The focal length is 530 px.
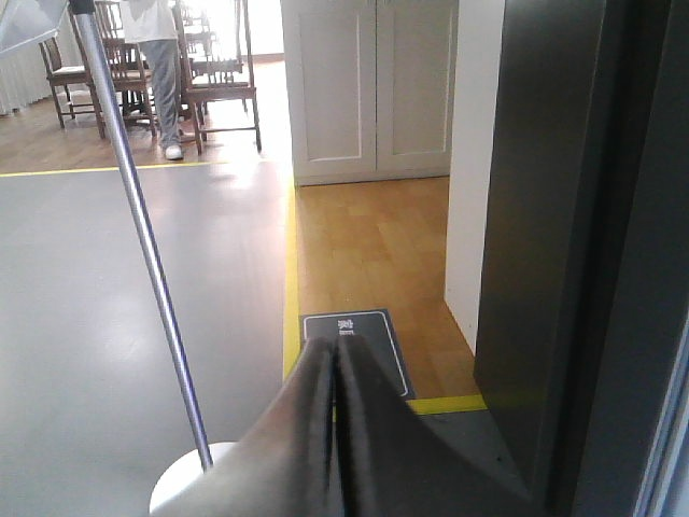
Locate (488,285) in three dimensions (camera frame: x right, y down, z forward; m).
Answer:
(0.389, 0.119, 1.302)

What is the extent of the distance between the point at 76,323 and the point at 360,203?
1.44m

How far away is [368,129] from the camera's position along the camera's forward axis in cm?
291.6

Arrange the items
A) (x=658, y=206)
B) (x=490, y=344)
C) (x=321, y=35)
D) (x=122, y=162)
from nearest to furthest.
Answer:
(x=658, y=206), (x=122, y=162), (x=490, y=344), (x=321, y=35)

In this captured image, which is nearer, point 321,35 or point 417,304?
point 417,304

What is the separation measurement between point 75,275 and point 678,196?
229.2 cm

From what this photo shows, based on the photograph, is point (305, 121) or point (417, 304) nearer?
point (417, 304)

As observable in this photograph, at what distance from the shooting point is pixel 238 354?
164.6 centimetres

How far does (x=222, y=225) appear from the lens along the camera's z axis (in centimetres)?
259.4

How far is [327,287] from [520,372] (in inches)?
37.82

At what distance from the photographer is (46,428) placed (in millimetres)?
1410

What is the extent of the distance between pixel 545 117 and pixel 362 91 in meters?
1.99

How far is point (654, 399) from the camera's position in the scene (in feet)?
0.97

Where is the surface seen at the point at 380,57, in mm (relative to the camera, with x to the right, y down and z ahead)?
(264, -928, 2742)

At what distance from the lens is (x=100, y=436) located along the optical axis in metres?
1.37

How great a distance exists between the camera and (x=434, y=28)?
2695 millimetres

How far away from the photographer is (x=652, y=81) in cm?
25.7
